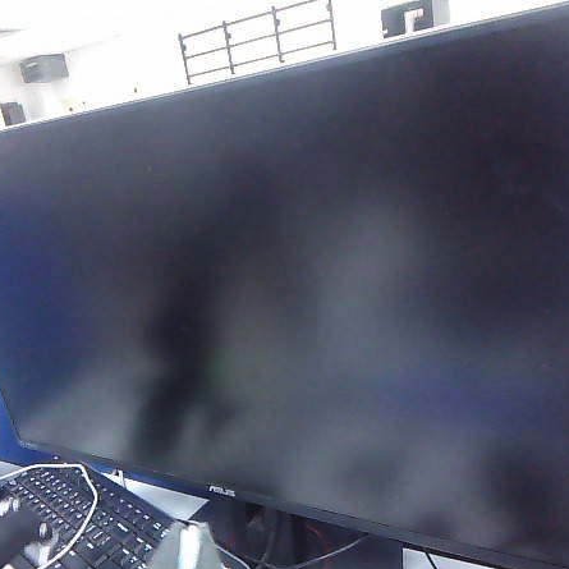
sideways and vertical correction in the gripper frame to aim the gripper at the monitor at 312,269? right 4.7 centimeters and down 8.6 centimeters
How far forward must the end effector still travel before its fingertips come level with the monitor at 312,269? roughly 25.4 centimeters
